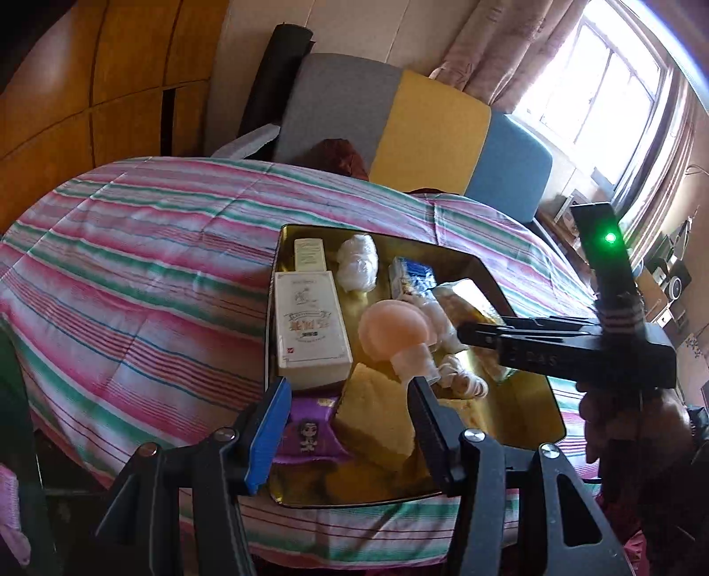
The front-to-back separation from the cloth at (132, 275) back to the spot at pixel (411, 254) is 4.0 inches.
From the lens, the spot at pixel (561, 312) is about 18.8 inches away.
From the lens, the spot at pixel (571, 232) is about 41.0 inches away.
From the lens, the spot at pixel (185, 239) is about 12.1 inches away.
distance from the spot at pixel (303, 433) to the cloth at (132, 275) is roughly 10.7 inches
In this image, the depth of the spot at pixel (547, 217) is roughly 42.8 inches.
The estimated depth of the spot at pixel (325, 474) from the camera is 7.1 inches.
